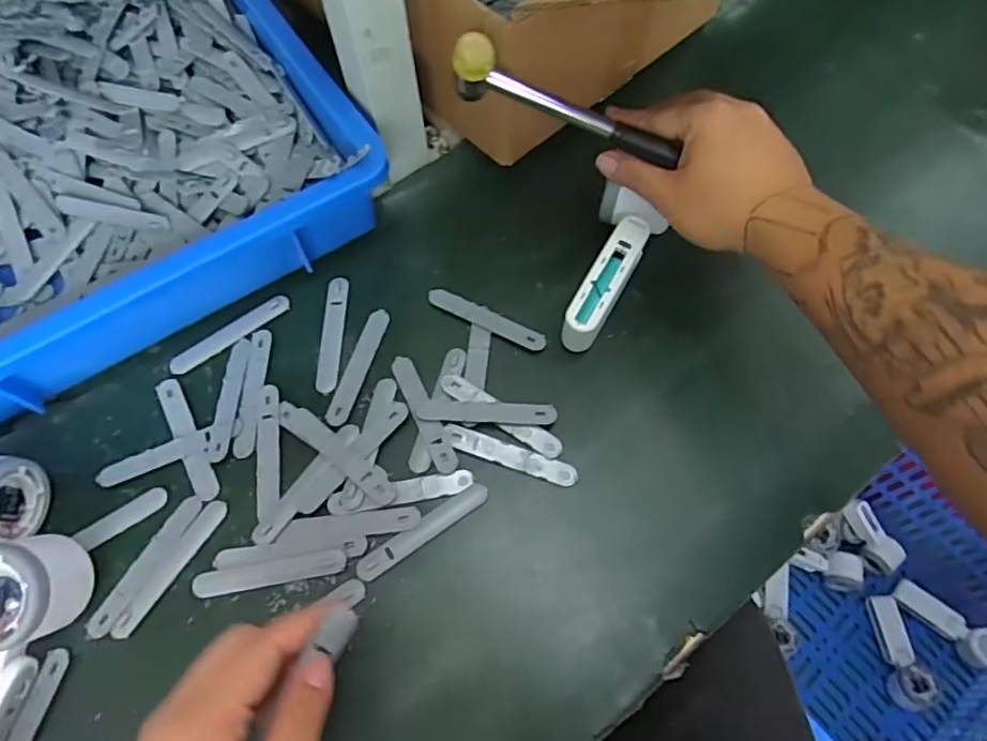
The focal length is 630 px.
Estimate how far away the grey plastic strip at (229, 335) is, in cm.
47.1
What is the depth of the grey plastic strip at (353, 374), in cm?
45.8
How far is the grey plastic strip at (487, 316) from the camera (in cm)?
47.1
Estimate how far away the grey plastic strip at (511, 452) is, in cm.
42.8
